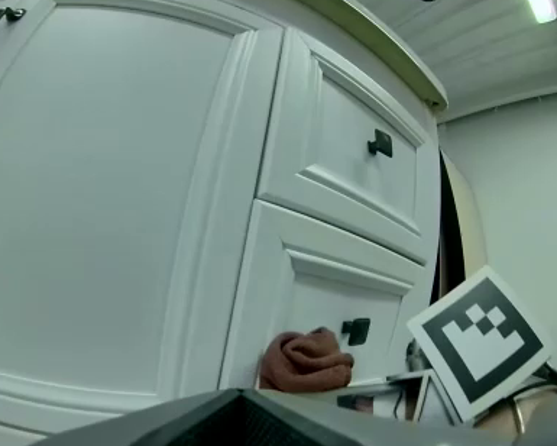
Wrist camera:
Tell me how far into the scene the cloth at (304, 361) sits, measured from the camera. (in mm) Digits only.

148

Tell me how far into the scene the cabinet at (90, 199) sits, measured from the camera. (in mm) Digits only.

119

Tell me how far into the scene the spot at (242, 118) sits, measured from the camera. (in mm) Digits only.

185

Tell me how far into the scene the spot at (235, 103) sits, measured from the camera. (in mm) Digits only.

184

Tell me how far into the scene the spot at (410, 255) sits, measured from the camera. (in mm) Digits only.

290

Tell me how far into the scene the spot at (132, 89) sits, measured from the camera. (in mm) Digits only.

146

